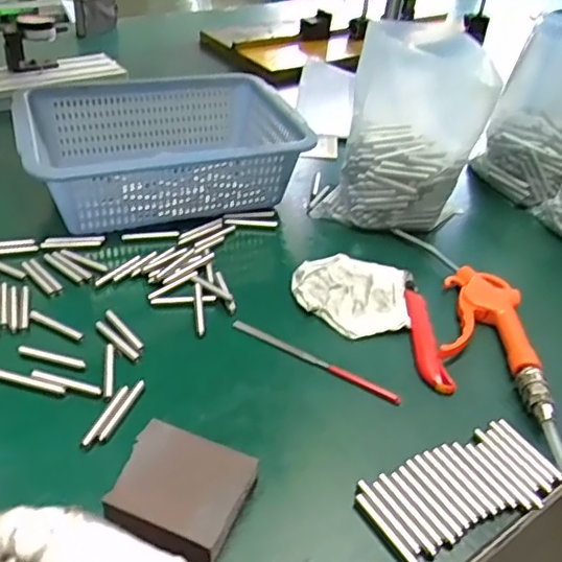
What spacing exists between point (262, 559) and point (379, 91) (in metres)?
0.47

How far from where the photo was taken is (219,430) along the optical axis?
0.45 m

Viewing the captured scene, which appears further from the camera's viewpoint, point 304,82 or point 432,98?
point 304,82

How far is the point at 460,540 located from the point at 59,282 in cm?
41.1

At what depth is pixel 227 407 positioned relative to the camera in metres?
0.47

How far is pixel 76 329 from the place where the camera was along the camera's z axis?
51.8 centimetres

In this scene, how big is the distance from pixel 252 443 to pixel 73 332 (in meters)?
0.19

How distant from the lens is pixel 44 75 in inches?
37.46

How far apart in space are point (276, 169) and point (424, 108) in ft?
0.56

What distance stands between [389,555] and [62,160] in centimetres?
60.6

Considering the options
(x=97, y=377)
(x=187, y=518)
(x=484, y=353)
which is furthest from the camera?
(x=484, y=353)

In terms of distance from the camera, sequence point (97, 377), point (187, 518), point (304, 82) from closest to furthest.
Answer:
1. point (187, 518)
2. point (97, 377)
3. point (304, 82)

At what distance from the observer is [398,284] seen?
23.60 inches

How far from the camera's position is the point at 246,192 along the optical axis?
0.68 m

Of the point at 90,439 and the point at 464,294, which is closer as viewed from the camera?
the point at 90,439

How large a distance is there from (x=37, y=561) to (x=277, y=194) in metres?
0.50

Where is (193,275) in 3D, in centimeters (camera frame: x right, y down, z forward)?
(-8.5, -0.6, 58.9)

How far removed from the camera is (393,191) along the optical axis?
64.8cm

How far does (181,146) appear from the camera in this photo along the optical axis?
810 millimetres

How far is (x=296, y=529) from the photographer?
0.39 m

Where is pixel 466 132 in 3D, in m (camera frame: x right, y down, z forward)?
(0.190, -0.153, 0.617)

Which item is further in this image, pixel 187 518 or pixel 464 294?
pixel 464 294

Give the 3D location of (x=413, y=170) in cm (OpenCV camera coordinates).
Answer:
(13.9, -11.6, 63.3)
